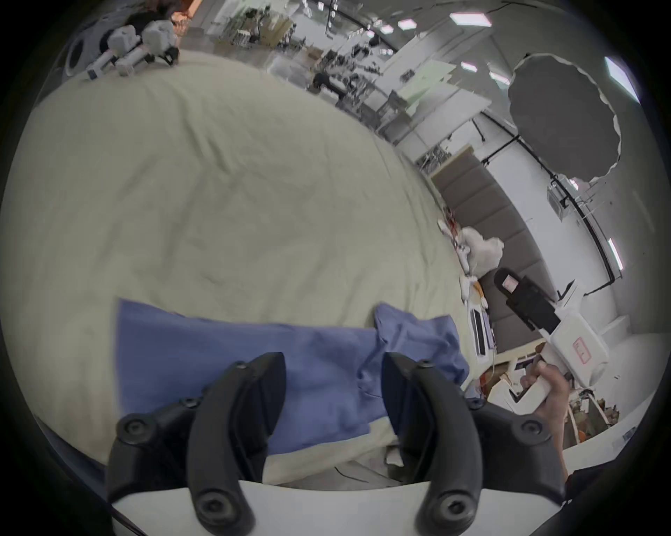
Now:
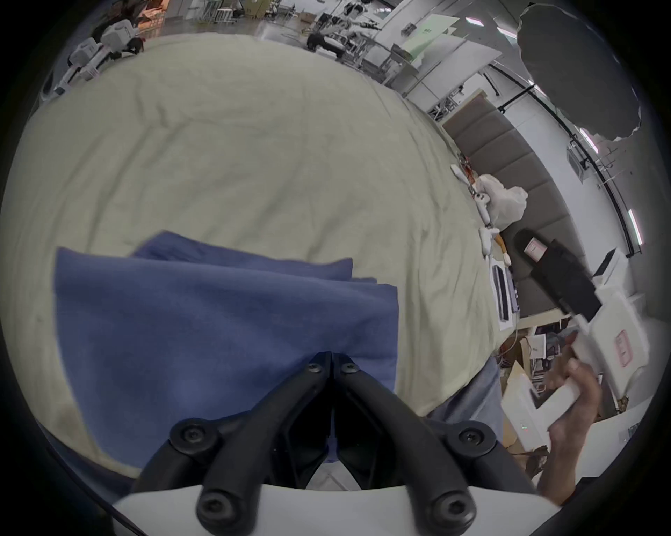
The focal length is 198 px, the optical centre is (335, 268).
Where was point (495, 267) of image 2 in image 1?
[472, 311]
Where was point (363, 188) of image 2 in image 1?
[375, 251]
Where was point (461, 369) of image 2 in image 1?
hidden
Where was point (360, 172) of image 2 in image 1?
[373, 237]
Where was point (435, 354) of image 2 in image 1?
hidden
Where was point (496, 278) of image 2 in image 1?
[474, 320]
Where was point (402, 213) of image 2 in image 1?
[401, 270]
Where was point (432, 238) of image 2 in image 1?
[422, 290]
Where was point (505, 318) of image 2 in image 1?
[482, 354]
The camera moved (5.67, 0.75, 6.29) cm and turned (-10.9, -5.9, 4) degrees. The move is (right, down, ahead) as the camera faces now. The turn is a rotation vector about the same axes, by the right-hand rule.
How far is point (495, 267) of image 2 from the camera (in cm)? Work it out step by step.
Same point in image 1: (472, 311)
Lens distortion: too large to triangulate
Depth ≈ 43.0 cm
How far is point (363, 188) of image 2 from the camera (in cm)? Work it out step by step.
Same point in image 1: (375, 251)
Lens distortion: small
With the camera's turn undone = (375, 251) rotated by (10.9, 5.9, -4) degrees = (396, 207)
Shift in x = 396 − 363 = 33 px
Pixels from centre = 396 − 335 = 61 px
Depth = (focal length × move right − pixels from centre × move ahead) / shift = (198 × 5.67 − 61 × 6.29) / 33 = (1122.66 − 383.69) / 33 = 738.97 / 33 = 22.4 cm
